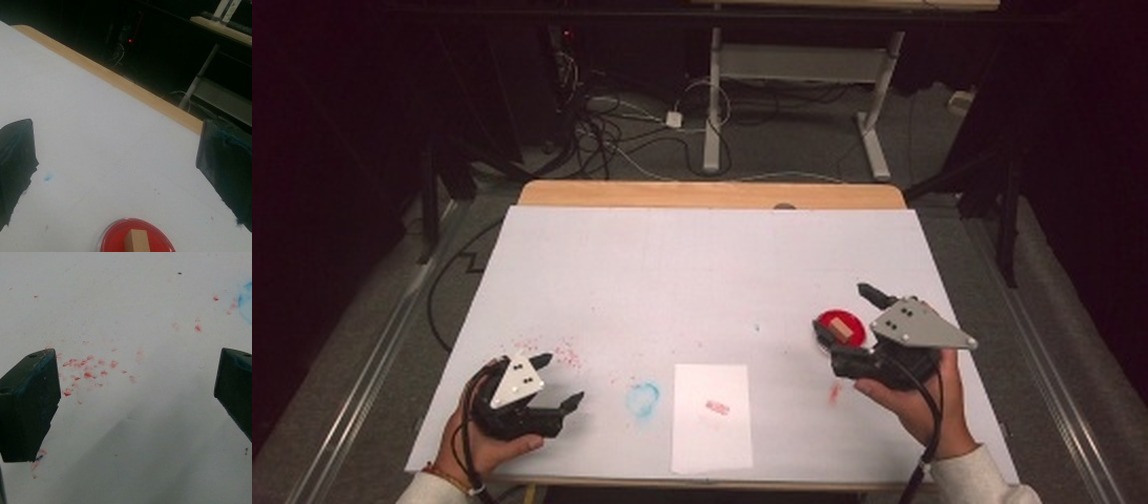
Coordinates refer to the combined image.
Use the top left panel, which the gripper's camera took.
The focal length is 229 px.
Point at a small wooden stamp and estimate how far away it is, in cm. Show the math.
Location: (138, 241)
Edge pixels: (125, 240), (147, 240)
Apparent size = 147 - 125 = 22 px
True size ≈ 2.0 cm
Distance from the camera = focal length * true size / apparent size = 229 * 2.0 / 22 = 20.8 cm
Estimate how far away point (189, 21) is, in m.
1.043
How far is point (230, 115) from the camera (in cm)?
151.9
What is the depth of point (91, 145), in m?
0.327
